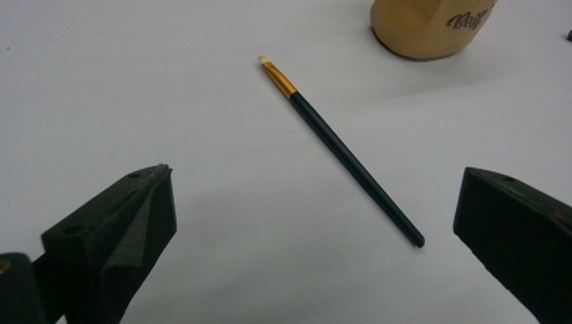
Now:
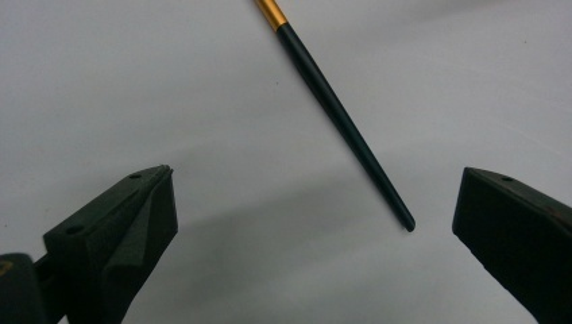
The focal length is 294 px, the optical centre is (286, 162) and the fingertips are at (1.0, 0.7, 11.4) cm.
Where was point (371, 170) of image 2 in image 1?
[378, 197]
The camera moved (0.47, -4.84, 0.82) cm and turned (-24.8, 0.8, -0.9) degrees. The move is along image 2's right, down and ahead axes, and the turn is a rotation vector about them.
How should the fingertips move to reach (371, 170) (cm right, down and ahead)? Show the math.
In image 1: (378, 197)
Lens distortion: small
Without the rotation = (378, 197) rotated by (24.8, -0.8, 0.9) degrees = (378, 68)
Disparity in y = 68 − 170 = -102 px
Pixels from centre = 68 − 162 = -94 px
Depth = (focal length × move down − pixels from centre × move ahead) / disparity = (294 × (-4.84) − (-94) × 0.82) / (-102) = (-1422.96 − (-77.08)) / (-102) = -1345.88 / (-102) = 13.2 cm
Right of the camera = (x − centre x) × depth / focal length = (371 − 286) × 13.2 / 294 = 3.8 cm
Down from the camera = (y − centre y) × depth / focal length = (170 − 162) × 13.2 / 294 = 0.4 cm
Offset = (right, down, depth) − fingertips = (3.8, 0.4, 13.2) − (1.0, 0.7, 11.4) = (2.8, -0.3, 1.8) cm
Would closing now pinch that exact spot? no
